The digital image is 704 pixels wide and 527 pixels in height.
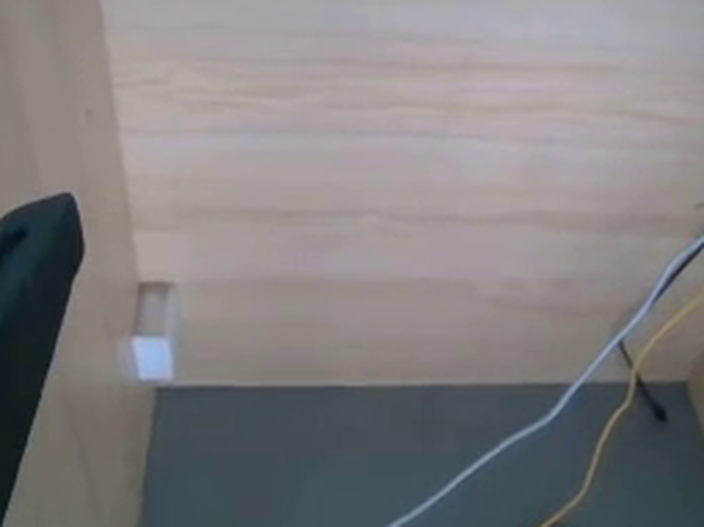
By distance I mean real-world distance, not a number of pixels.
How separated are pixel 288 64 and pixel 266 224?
21.6 cm

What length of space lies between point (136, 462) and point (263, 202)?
347mm

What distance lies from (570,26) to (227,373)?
0.64 meters

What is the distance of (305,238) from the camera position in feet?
3.51

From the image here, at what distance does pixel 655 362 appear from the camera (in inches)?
50.81

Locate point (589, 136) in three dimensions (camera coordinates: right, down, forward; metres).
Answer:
(0.254, -0.134, 0.994)

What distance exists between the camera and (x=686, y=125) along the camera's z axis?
3.261ft

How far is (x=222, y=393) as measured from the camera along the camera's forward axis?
125.7cm

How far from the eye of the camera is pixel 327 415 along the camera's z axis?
1.25 meters

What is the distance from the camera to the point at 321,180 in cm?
101.1

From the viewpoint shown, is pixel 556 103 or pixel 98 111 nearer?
pixel 98 111

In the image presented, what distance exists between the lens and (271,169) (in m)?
0.99

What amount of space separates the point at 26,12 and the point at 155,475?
2.451 ft

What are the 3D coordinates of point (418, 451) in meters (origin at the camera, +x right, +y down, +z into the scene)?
(0.087, 0.250, 1.224)

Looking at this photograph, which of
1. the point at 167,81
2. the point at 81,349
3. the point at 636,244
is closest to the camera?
the point at 81,349

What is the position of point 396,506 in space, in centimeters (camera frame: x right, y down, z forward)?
(5.6, 30.9, 117.6)

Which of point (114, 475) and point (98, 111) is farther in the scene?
point (114, 475)

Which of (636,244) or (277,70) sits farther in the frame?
(636,244)

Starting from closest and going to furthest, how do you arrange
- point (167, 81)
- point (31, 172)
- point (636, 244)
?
point (31, 172)
point (167, 81)
point (636, 244)

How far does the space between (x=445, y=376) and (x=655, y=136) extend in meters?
0.46

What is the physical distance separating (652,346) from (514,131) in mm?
449

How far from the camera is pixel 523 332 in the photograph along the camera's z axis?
1230 mm

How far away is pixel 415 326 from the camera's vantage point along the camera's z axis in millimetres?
1203
